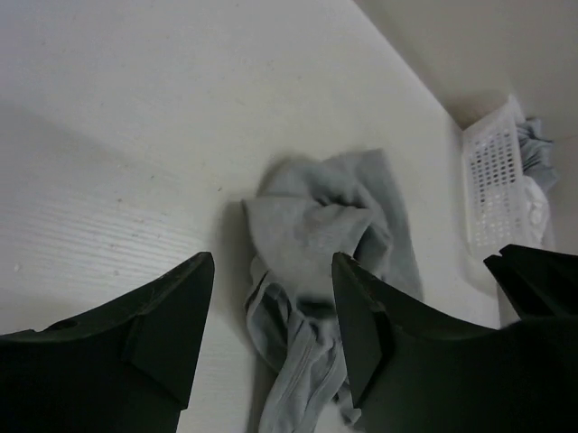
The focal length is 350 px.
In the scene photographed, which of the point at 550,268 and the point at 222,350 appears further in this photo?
the point at 550,268

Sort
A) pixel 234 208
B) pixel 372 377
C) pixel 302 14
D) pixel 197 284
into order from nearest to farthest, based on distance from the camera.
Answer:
1. pixel 372 377
2. pixel 197 284
3. pixel 234 208
4. pixel 302 14

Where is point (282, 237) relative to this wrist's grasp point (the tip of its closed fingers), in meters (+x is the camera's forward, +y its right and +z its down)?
(0.145, 0.005, -0.003)

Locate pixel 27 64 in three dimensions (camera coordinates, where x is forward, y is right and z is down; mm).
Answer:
(200, -146, -90)

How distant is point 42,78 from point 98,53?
4.2 cm

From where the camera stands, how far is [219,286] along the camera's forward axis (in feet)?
0.863

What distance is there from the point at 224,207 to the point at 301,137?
0.130m

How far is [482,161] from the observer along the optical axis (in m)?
0.683

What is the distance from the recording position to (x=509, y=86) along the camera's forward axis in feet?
2.167

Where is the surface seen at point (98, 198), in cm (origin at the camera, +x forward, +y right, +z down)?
(21.4, -11.2, -1.4)

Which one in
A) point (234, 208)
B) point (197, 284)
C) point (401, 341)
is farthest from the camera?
point (234, 208)

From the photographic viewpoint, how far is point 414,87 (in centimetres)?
60.3

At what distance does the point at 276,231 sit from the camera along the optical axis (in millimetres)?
293

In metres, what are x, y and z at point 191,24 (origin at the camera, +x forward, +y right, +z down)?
(0.288, -0.075, -0.162)

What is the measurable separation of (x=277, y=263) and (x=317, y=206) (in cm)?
8.0

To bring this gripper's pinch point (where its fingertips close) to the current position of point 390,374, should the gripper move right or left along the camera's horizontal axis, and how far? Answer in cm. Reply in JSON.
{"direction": "right", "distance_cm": 2.6}

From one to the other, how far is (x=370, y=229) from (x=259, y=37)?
0.220 metres

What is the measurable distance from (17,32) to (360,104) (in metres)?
0.368

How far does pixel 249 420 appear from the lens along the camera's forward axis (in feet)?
0.861

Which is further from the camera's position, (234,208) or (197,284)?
(234,208)

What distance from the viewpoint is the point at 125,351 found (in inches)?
2.74

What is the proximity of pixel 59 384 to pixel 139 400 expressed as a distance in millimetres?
26

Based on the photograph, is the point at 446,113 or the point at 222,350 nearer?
the point at 222,350

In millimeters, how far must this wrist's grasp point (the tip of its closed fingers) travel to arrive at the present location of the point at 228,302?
131

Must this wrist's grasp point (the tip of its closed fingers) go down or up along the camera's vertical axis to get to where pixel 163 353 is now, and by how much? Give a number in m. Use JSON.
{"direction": "down", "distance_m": 0.018}

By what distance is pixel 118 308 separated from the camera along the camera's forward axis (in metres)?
0.087

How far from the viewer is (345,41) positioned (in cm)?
46.2
